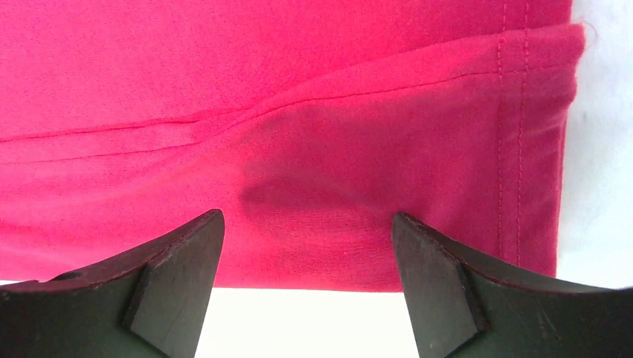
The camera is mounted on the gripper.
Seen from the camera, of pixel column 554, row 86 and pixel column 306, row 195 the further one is pixel column 306, row 195.
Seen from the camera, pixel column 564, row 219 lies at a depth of 13.2 centimetres.
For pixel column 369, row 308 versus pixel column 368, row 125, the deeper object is pixel column 369, row 308.
